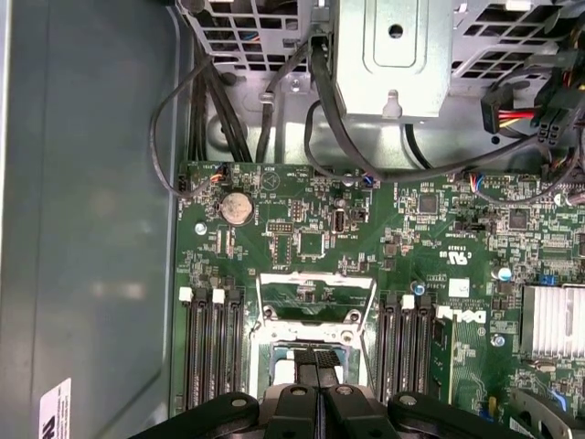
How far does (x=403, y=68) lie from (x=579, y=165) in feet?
0.509

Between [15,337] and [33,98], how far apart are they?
0.240 feet

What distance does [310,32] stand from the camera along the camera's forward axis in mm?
189

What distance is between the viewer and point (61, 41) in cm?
12.1

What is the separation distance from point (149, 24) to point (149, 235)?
11.4 cm

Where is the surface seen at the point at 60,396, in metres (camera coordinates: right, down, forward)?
(-0.085, 0.064, 0.132)

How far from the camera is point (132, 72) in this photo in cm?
17.4

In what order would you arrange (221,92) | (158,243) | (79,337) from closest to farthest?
(79,337) → (158,243) → (221,92)

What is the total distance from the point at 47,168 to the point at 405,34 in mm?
147

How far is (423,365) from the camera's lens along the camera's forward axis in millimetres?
229

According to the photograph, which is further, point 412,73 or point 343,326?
point 343,326

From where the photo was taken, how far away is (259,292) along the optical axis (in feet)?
0.766

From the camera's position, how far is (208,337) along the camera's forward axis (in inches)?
9.20

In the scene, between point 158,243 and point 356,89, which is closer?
point 356,89

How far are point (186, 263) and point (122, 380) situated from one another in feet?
0.263

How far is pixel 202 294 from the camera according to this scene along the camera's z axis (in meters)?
0.219

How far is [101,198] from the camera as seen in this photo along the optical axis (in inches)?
6.01

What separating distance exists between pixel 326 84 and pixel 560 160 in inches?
6.71

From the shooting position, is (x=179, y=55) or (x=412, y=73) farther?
(x=179, y=55)

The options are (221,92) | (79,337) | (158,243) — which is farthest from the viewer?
(221,92)

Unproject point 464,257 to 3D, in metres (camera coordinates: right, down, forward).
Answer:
(0.111, 0.022, 0.232)

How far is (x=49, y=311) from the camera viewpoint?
123 millimetres

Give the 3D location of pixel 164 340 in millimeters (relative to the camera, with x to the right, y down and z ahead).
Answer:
(-82, 75, 230)
